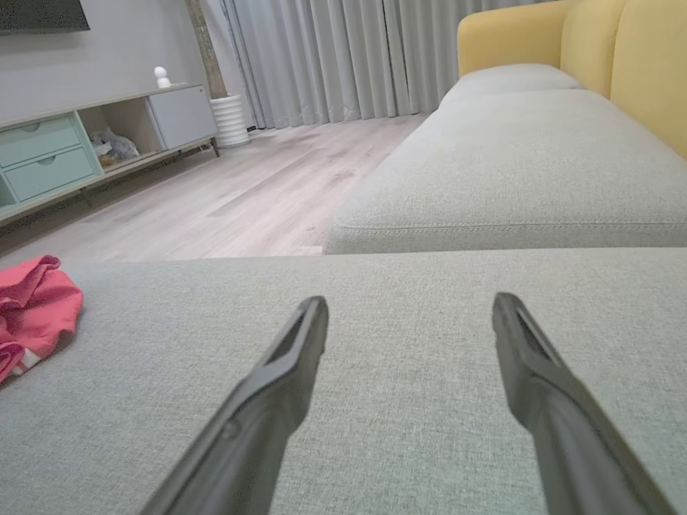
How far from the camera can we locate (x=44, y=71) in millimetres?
2391

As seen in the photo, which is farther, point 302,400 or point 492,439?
point 492,439

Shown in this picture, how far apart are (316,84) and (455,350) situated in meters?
3.867

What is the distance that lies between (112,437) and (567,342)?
255 millimetres

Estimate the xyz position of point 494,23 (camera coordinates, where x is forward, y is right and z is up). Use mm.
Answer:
(2377, 901, 1403)

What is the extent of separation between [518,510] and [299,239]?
1346 mm

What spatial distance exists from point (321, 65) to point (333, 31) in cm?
28.5

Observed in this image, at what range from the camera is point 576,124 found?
0.766 m

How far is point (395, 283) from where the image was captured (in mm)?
323

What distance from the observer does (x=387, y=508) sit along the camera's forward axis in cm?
15.7

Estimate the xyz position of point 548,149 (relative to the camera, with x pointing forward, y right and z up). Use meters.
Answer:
(0.623, 0.327, 0.175)

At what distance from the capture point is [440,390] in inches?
8.06

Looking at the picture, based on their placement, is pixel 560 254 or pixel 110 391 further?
pixel 560 254

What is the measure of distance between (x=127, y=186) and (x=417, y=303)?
2.867 m

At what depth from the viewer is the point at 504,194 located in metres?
0.528

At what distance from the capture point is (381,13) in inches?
130.38

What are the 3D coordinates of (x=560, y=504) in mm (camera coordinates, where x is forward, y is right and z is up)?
(60, 35, -41)

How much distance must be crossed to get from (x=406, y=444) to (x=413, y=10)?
12.105 feet

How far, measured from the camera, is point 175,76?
322.9cm

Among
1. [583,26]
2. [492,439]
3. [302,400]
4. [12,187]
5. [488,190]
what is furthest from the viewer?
[12,187]

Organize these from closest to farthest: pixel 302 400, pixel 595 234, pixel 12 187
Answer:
pixel 302 400
pixel 595 234
pixel 12 187

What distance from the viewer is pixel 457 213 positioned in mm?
529

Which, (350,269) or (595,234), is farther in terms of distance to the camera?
(595,234)
